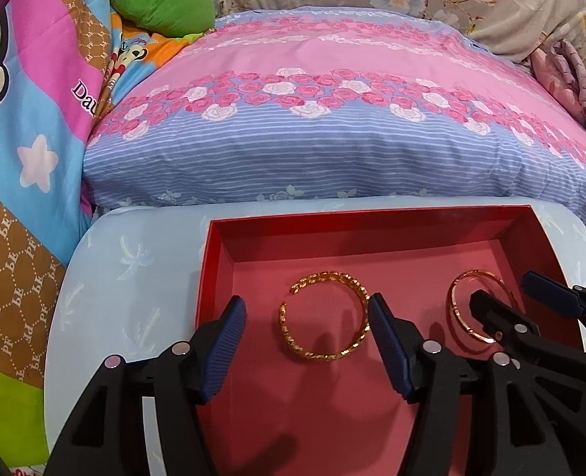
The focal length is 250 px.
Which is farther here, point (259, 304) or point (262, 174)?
point (262, 174)

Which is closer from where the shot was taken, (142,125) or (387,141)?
(387,141)

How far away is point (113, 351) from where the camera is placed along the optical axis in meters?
0.143

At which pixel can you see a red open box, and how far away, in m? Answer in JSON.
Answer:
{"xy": [386, 220], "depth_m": 0.144}

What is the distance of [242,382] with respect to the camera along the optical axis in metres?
0.133

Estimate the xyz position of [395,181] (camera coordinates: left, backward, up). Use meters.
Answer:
(-0.104, -0.236, 0.057)

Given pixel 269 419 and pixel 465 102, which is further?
pixel 465 102

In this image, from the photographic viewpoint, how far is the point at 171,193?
25.0 centimetres

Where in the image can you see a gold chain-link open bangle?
(325, 314)

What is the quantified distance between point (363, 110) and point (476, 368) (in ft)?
0.780

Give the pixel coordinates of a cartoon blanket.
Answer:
[31, 122]

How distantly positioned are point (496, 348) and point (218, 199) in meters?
0.290

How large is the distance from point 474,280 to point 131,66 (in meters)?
0.576

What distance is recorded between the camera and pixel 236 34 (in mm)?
450

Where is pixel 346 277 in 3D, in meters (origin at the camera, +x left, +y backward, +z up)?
(-0.036, -0.164, -0.026)

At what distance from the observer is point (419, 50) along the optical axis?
38.5 centimetres

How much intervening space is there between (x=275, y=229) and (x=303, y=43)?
16.28 inches

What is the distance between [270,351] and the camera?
144 mm

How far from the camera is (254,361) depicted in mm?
141

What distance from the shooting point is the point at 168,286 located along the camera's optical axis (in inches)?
6.80
